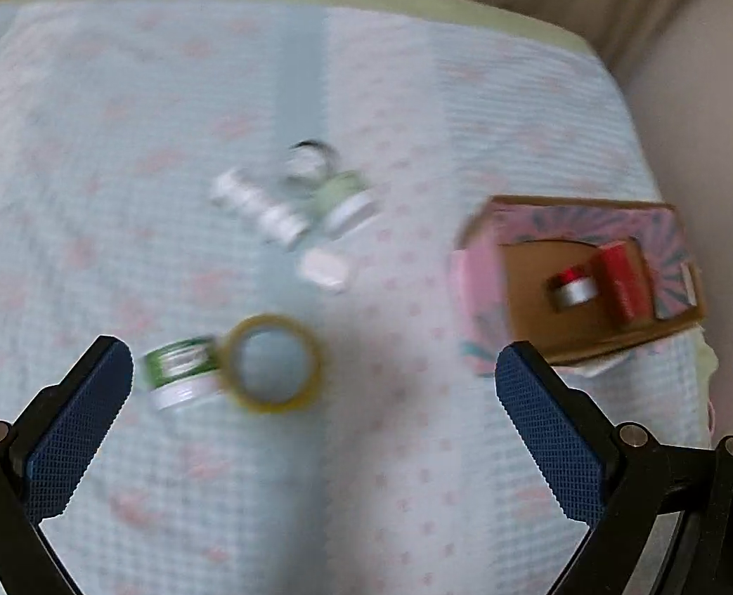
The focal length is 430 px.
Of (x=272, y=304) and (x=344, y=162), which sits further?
(x=344, y=162)

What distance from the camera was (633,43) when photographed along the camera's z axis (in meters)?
0.73

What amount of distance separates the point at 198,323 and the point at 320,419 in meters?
0.16

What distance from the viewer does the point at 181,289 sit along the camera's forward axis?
0.45 m

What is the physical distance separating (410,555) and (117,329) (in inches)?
15.70

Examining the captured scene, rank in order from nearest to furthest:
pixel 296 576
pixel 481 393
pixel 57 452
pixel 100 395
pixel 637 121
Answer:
1. pixel 57 452
2. pixel 100 395
3. pixel 296 576
4. pixel 481 393
5. pixel 637 121

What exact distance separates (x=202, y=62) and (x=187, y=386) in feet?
1.53

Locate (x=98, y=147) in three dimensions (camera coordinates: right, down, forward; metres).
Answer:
(-0.354, -0.190, 0.467)

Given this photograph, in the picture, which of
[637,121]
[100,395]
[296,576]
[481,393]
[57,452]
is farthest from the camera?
[637,121]

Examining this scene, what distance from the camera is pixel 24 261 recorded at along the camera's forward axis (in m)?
0.41

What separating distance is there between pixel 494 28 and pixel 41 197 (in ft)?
2.68

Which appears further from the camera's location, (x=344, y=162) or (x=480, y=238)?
(x=344, y=162)

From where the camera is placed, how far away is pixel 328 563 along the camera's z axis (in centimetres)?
38.9

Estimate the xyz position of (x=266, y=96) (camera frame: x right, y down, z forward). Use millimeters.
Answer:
(-135, -275, 538)

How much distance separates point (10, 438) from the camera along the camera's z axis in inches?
2.37

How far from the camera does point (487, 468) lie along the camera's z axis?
44.8 cm

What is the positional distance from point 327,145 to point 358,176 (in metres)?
0.06

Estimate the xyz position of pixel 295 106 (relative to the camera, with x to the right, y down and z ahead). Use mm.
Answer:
(-94, -258, 542)

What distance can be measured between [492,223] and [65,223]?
1.624 ft

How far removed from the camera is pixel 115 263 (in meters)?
0.44

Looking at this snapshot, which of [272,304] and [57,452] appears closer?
[57,452]

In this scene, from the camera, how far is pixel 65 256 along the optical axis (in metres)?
0.42

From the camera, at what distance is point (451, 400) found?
18.40 inches
